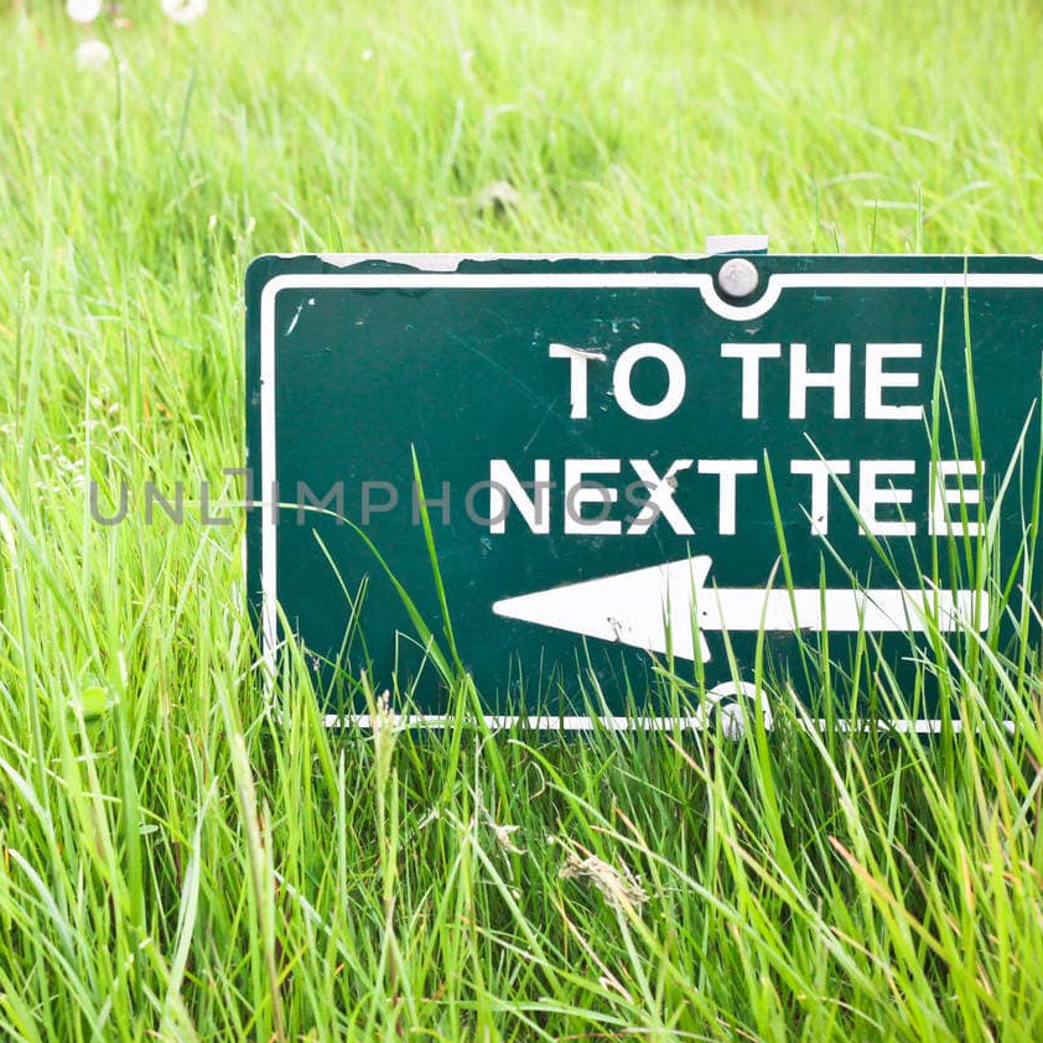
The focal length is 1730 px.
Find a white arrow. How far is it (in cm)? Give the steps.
Position in the image: (706, 608)
Edge pixels: (496, 608), (987, 608)
Span in pixels = 987 - 496 = 491 px
Real span ~ 15.3 cm
Depth = focal length * real span / span in pixels = 1730 * 15.3 / 491 = 53.9 cm
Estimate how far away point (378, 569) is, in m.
0.542
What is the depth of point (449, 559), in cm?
54.1
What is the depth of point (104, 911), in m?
0.465
